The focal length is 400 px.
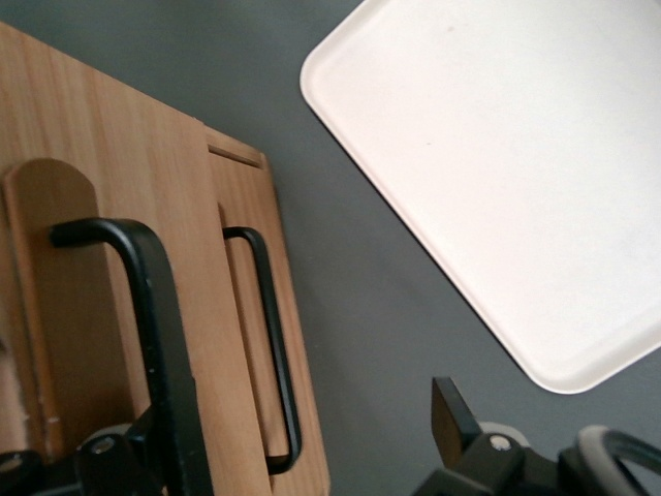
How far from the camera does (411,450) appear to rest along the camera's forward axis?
15.17 inches

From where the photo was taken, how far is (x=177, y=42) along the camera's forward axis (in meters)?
0.421

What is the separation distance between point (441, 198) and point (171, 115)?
23.6 cm

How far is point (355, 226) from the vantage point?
1.269 ft

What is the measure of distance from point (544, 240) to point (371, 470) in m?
0.278

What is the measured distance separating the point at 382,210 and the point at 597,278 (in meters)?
0.195

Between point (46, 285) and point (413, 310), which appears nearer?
point (46, 285)

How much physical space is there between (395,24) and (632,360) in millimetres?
364

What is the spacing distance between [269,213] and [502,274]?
22.1 cm

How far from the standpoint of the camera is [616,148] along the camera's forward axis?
1.087 ft

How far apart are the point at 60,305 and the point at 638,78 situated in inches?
16.77

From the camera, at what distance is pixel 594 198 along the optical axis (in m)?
0.337

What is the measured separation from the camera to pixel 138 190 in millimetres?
200

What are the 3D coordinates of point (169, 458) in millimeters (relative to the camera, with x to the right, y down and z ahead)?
(-50, 63, 119)

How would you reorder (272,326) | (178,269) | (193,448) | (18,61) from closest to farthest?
(193,448) < (18,61) < (178,269) < (272,326)

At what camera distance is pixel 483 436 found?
0.099m

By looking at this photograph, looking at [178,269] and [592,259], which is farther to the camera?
[592,259]

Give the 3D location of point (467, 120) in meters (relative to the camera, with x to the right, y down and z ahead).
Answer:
(0.119, -0.116, 0.357)

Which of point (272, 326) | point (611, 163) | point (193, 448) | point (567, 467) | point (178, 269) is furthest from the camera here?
point (611, 163)

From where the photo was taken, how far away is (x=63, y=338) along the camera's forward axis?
0.450ft

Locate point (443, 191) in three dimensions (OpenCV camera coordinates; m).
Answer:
(0.099, -0.052, 0.365)

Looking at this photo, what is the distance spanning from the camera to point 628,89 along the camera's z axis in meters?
0.327

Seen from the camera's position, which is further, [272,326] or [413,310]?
[413,310]
